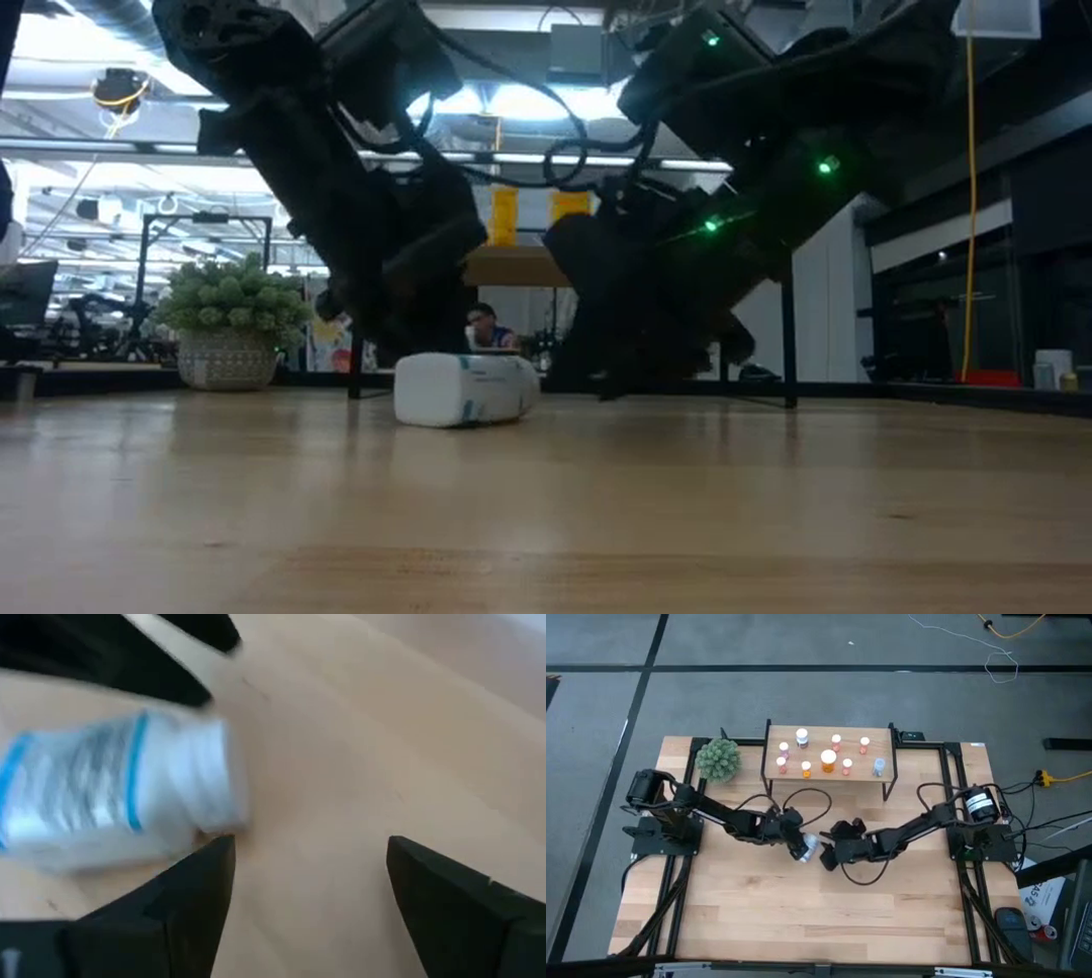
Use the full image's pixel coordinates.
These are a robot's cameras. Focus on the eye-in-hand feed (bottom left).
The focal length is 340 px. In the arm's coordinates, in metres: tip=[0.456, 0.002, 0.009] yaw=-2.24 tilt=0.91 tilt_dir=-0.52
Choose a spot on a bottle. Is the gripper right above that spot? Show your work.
Bottle: at (108, 801)
Going straight down, the gripper lands at: (320, 866)
Gap right in the picture: about -0.060 m
Gap up in the picture: about 0.010 m
Picture right, in the arm's axes = (cos(yaw), sin(yaw)) = (cos(-2.24), sin(-2.24)) = (-0.620, -0.784)
Picture up, in the arm's axes = (-sin(yaw), cos(yaw)) = (0.784, -0.620)
Move = gap right * picture right + gap up * picture up = -0.060 * (-0.620, -0.784) + 0.010 * (0.784, -0.620) = (0.045, 0.041) m
Target = tip + move = (0.456, 0.002) + (0.045, 0.041) = (0.501, 0.043) m
Distance to move = sqrt(0.045^2 + 0.041^2) = 0.061 m
Lined up (within 0.02 m)? 0.061 >= 0.02, so no
